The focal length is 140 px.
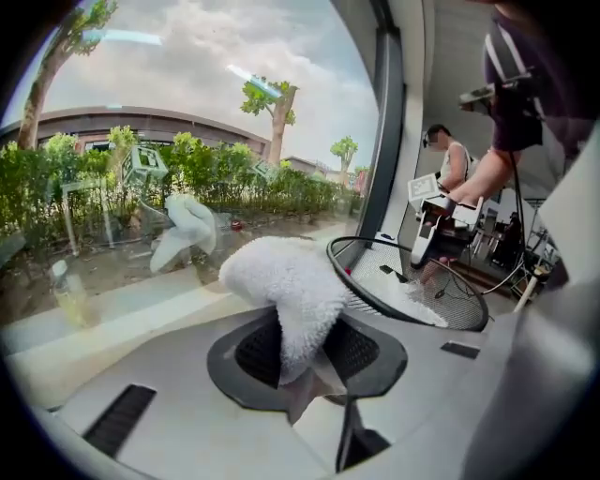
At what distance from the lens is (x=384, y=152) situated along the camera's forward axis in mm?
764

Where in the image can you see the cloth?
(280, 281)

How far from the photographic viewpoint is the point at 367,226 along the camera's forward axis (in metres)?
0.908

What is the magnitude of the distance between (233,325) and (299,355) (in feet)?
0.160

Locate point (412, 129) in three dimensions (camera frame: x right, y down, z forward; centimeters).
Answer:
(124.5, -125.2, 111.8)

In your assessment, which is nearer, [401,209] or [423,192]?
[423,192]

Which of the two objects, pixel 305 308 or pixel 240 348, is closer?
pixel 240 348

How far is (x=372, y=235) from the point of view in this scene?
0.908 meters

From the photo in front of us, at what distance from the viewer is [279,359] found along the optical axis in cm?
8.8

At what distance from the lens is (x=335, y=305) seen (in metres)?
0.081

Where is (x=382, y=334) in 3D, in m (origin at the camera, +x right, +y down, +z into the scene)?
(0.043, 0.051, 0.062)

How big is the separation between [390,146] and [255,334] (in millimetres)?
1128

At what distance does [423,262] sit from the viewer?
216 millimetres

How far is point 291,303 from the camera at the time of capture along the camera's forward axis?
8.1 cm

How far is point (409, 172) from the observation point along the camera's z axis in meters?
1.247

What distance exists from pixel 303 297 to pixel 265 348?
4.3 centimetres

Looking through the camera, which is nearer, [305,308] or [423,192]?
[305,308]

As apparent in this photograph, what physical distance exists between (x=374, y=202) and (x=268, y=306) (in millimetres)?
979
